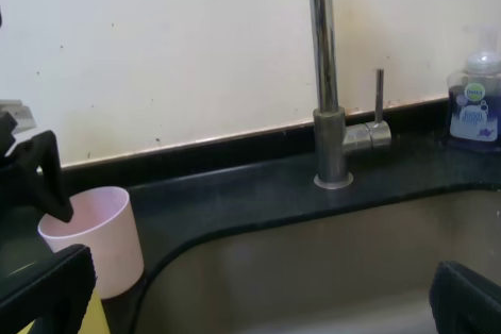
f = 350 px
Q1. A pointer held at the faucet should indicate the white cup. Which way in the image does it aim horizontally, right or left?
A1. left

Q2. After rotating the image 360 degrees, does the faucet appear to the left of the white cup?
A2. no

